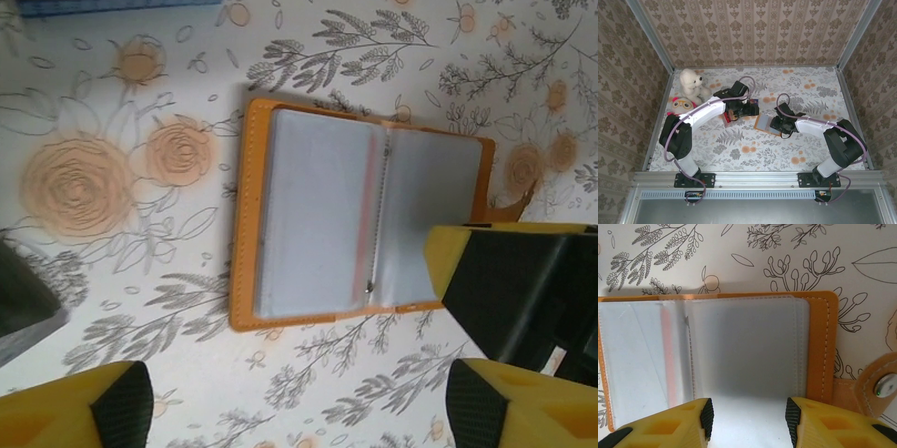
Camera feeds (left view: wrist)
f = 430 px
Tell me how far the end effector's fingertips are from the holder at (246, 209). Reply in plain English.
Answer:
Straight-line range from the fingertips to the holder at (246, 209): 11.0 cm.
